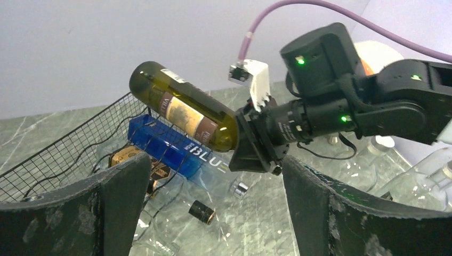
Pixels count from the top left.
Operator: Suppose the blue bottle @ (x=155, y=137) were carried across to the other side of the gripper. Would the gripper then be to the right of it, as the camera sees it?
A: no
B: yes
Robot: A
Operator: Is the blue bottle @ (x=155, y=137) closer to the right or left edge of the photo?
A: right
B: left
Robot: B
